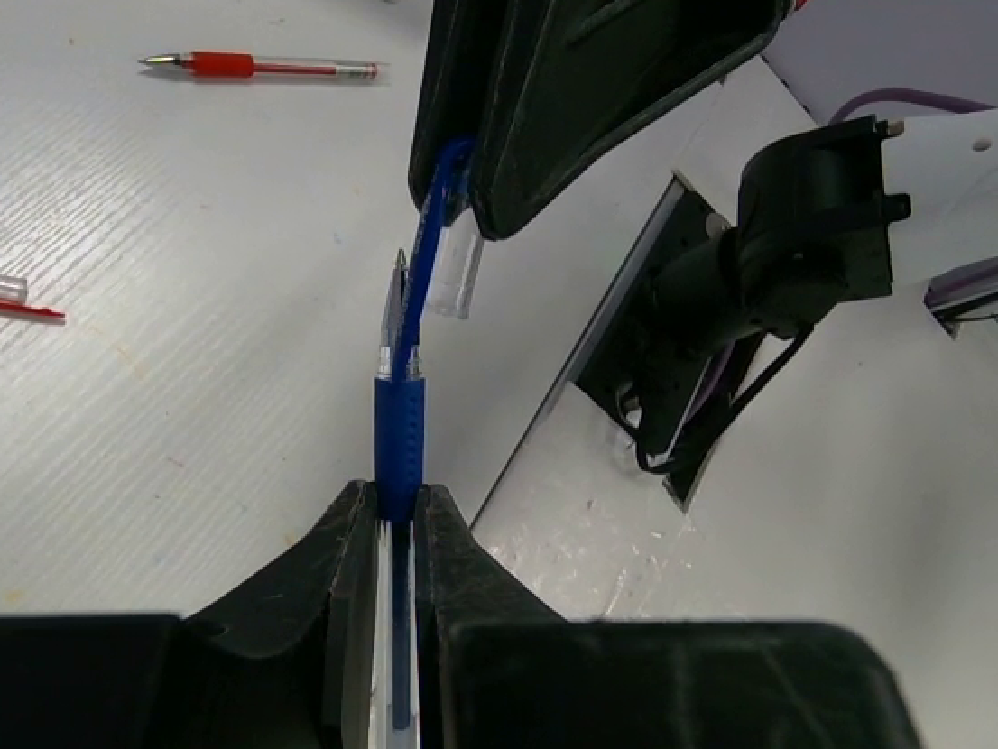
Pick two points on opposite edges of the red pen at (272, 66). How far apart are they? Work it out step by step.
Physical size ~ 12.8 cm
Edges: (143, 64), (383, 68)
Size in pixels = sqrt((383 - 143)**2 + (68 - 64)**2) = 240 px
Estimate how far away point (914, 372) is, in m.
0.604
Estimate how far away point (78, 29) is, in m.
0.316
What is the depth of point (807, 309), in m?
0.356
